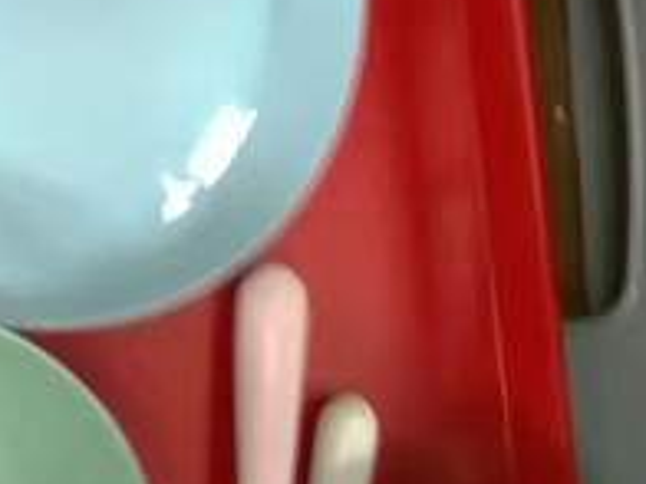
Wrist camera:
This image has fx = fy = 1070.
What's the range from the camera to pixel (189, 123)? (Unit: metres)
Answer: 0.280 metres
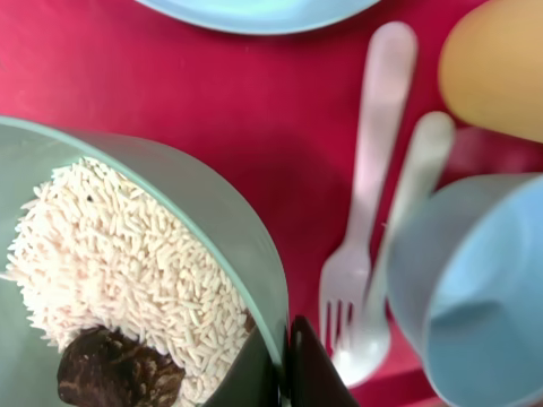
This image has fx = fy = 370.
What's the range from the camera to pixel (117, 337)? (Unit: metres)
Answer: 0.114 metres
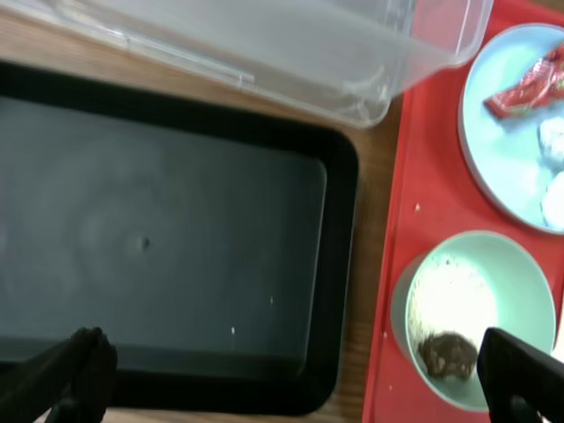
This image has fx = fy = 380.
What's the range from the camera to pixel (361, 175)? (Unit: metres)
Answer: 0.300 metres
